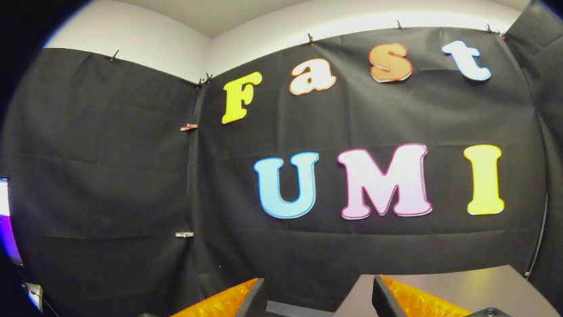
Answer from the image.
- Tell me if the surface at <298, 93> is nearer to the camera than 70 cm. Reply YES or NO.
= NO
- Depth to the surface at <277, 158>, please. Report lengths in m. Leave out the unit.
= 1.045
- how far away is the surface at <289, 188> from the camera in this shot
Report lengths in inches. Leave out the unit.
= 38.6
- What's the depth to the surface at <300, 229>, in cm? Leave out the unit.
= 91.6
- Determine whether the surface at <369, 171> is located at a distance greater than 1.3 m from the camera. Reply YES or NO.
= NO
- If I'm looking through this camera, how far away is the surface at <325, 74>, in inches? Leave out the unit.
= 39.8
